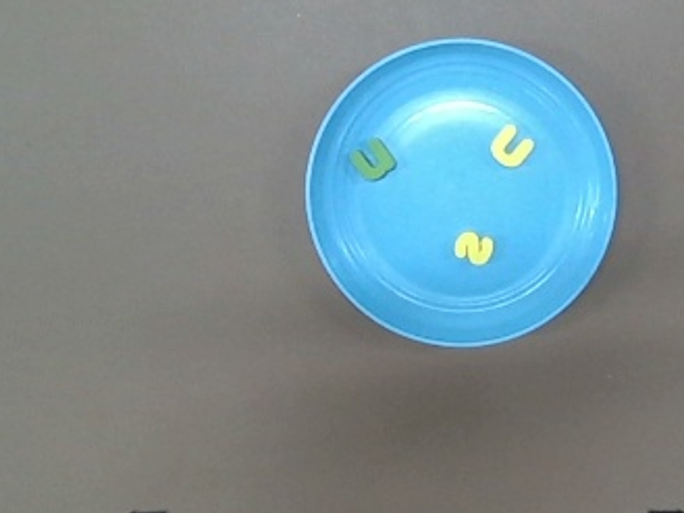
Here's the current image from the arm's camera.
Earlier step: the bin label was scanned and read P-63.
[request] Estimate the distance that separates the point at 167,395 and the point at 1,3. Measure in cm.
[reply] Approximately 28.2 cm.
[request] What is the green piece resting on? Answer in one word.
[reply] Plate
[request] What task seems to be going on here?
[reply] Small letter-shaped pieces seem to be getting placed on or picked up from a dish.
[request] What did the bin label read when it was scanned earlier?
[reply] The bin label read P-63.
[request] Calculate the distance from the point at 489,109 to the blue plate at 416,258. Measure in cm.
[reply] Approximately 10.9 cm.
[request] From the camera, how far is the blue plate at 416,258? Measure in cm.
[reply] Approximately 53.4 cm.
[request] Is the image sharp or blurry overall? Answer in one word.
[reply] Blurry
